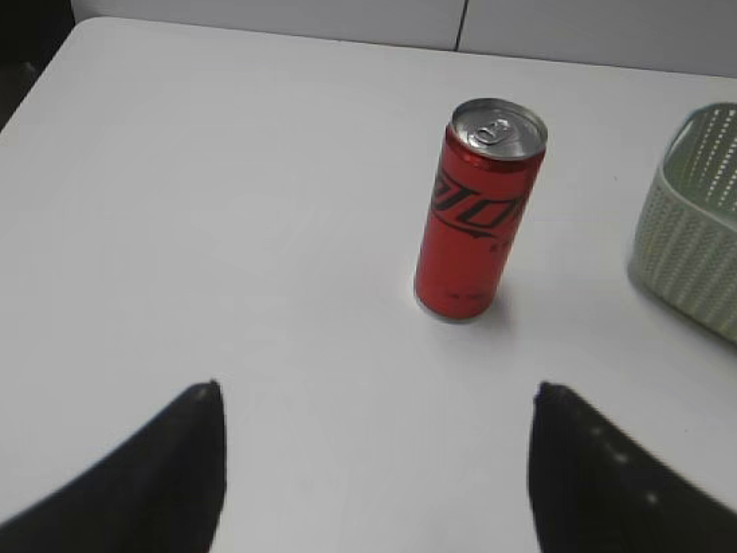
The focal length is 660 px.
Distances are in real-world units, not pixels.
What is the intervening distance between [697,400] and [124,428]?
0.35m

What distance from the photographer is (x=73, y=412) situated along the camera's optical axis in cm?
39.2

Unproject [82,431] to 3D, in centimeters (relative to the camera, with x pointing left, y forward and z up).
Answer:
(16.5, 38.5, -8.9)

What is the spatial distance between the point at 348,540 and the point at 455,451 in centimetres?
8.1

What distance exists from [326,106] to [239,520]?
0.39 m

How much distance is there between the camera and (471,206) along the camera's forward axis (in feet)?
1.23

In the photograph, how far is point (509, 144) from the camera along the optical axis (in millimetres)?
349

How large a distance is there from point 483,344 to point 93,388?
248mm

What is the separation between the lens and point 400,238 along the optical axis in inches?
19.88

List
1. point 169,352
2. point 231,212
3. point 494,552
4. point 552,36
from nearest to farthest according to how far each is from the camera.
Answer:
1. point 494,552
2. point 169,352
3. point 231,212
4. point 552,36

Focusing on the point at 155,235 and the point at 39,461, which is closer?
the point at 39,461

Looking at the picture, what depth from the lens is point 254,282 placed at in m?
0.47

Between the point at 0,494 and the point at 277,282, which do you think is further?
the point at 277,282

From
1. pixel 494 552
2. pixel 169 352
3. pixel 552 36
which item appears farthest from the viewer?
pixel 552 36

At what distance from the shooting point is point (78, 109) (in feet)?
1.93

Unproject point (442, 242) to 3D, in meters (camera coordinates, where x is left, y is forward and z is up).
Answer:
(-0.046, 0.410, 0.021)

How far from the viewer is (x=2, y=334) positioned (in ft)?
1.39

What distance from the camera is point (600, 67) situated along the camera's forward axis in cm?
69.8

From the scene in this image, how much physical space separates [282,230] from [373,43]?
0.32 m

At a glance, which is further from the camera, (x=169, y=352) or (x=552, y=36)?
(x=552, y=36)

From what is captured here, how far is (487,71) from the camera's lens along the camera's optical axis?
0.68 m

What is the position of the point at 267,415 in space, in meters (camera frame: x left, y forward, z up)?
(0.061, 0.399, -0.083)

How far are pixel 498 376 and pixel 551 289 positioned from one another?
9.0cm
